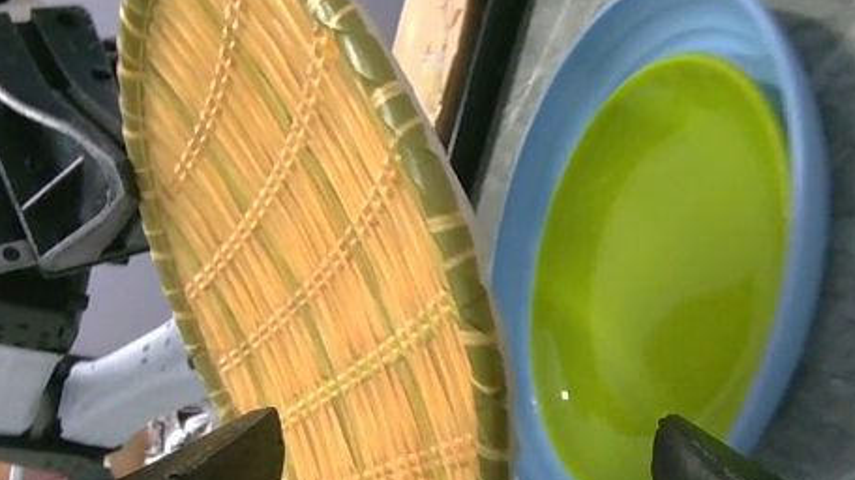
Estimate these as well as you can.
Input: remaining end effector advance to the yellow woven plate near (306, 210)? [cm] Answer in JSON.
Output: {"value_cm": 5.8}
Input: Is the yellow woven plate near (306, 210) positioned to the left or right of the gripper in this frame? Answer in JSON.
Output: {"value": "left"}
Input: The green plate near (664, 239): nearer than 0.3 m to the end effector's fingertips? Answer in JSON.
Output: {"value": true}
